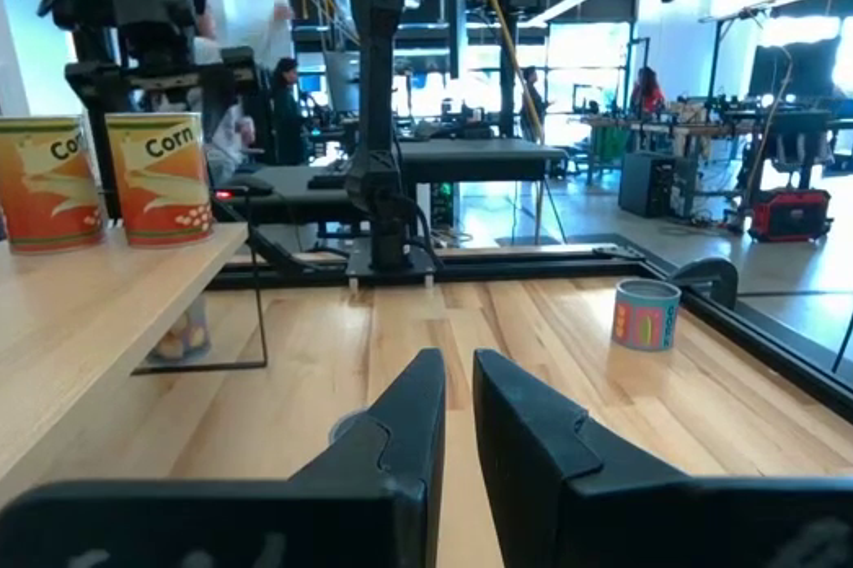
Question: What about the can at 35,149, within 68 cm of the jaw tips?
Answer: yep

